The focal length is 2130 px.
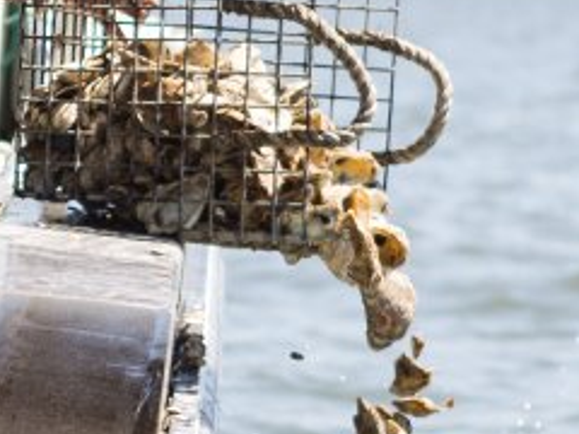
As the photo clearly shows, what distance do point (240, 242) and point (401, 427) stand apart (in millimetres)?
467

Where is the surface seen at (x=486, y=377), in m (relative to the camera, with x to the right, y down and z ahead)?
(0.96, 0.78, 10.40)

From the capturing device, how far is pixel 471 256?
15.1m

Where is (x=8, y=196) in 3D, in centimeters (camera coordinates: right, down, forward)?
(-59, -4, 451)

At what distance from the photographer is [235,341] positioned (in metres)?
11.0

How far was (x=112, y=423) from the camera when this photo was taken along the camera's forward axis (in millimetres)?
3716

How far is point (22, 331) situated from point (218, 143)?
483 millimetres

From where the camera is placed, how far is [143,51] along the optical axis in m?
3.91

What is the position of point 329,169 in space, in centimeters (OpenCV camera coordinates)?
(7, -8, 386)

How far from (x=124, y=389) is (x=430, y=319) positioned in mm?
8698

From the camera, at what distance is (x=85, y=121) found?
3894 millimetres

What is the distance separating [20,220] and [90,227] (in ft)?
0.46

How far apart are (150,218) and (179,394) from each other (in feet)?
1.39

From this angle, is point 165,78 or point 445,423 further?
point 445,423

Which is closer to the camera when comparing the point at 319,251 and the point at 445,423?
the point at 319,251

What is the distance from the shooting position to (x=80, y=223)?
4.02 meters

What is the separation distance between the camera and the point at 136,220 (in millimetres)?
3956

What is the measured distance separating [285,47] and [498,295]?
9.23m

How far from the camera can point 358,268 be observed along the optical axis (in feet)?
12.3

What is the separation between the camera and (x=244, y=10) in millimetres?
3905
